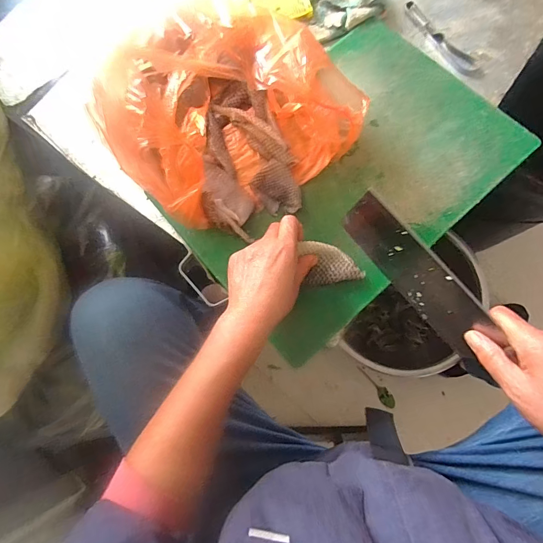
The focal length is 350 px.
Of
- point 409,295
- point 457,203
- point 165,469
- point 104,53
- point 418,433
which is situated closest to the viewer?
point 165,469

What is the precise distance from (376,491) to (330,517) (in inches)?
2.01

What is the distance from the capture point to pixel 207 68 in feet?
1.354

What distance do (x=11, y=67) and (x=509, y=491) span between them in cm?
93.1

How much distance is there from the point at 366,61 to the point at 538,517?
62.4 centimetres

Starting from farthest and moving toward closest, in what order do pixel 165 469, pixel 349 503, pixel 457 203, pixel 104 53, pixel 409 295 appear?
1. pixel 104 53
2. pixel 457 203
3. pixel 409 295
4. pixel 165 469
5. pixel 349 503

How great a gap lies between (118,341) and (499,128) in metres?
0.573

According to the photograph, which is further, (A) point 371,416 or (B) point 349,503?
(A) point 371,416

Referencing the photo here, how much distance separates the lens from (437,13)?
1.883 feet

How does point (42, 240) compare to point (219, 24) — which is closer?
point (219, 24)

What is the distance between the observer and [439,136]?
50.1cm

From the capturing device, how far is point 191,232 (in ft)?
1.571

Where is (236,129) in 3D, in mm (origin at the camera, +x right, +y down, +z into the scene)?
(-52, -211, 518)

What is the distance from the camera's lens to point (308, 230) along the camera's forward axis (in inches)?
19.28

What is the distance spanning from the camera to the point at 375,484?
11.01 inches

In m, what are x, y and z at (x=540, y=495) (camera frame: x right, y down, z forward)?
(0.288, 0.240, 0.386)

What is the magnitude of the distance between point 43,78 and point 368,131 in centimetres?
53.6

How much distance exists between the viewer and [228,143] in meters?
0.508

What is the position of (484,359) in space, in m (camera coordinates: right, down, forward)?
(0.200, 0.083, 0.337)

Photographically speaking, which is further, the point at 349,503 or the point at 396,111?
the point at 396,111

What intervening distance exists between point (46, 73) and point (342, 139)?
502 mm

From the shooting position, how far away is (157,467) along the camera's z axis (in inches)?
12.30

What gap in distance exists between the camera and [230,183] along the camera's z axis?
1.570ft
